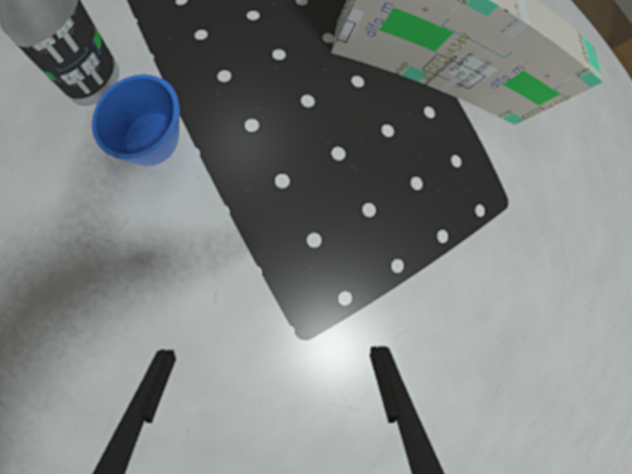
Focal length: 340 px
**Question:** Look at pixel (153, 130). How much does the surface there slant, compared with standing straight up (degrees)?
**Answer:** approx. 90°

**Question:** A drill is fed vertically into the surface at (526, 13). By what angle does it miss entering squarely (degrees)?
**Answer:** approx. 1°

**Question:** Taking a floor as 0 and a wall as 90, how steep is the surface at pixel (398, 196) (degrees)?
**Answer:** approx. 0°

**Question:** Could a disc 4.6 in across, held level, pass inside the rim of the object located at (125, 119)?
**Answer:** no

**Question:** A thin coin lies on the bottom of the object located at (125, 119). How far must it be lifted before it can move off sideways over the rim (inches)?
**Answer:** approx. 1.8 in

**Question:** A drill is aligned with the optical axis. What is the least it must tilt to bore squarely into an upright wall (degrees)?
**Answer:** approx. 77°

